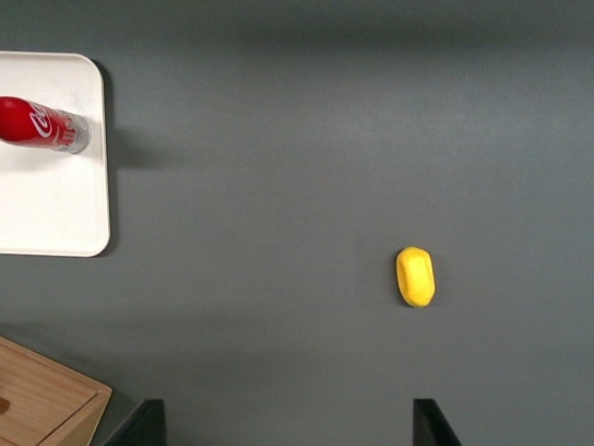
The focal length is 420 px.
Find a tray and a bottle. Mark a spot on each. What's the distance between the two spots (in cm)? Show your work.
Tray: pixel (27, 201), depth ≈ 58.1 cm
Bottle: pixel (23, 122), depth ≈ 44.9 cm
Offset in the image plane ≈ 10.7 cm
Depth offset = 58.1 - 44.9 = 13.2 cm
Distance = √(offset in the image plane² + depth offset²) = √(10.7² + 13.2²) = 17.0 cm
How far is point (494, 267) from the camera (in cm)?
58.8
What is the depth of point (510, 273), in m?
0.590
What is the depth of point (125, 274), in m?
0.597
